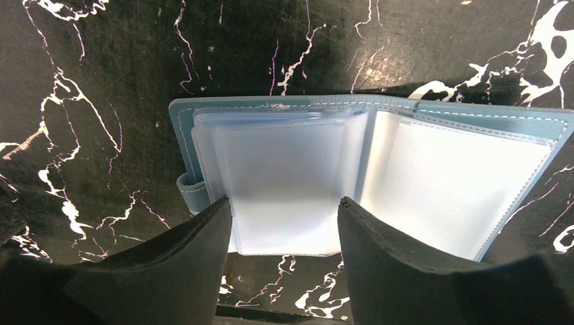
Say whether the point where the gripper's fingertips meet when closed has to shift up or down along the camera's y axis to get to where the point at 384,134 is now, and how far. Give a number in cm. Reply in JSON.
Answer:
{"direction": "up", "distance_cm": 3.3}

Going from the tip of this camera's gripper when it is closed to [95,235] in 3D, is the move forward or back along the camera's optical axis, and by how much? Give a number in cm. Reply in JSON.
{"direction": "forward", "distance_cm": 3.2}

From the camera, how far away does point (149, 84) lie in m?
0.12

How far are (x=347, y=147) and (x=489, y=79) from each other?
0.205ft

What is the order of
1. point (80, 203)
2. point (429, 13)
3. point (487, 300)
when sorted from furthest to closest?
point (80, 203) > point (429, 13) > point (487, 300)

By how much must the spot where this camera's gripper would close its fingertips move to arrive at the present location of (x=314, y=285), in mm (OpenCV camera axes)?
(22, 71, 70)

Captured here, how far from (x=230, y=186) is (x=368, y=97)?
2.97 inches

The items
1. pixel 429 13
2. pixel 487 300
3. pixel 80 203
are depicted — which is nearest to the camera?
pixel 487 300

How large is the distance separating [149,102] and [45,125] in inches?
2.03

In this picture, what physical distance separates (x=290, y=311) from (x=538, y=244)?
0.19 metres

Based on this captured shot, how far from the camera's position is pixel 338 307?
243 mm

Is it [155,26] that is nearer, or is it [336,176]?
[155,26]

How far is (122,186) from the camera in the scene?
6.09 inches

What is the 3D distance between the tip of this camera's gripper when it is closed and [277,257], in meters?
0.06

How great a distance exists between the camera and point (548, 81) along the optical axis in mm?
118

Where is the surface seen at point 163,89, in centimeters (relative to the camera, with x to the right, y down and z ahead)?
(-5.1, -3.1, 12.0)

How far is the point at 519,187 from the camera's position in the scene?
0.12m

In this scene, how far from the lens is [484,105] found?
4.62 inches

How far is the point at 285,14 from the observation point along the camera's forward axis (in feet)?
0.34

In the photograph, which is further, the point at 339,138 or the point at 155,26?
the point at 339,138

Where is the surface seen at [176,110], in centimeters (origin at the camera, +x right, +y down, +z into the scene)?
(-4.7, -2.3, 12.3)

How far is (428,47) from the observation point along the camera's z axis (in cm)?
10.9

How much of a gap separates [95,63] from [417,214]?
155 mm

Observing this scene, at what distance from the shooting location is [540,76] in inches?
4.58

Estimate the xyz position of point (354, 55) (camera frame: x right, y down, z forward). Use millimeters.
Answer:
(25, -42, 111)

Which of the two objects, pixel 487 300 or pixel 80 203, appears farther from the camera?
pixel 80 203

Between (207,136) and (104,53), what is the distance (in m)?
0.05
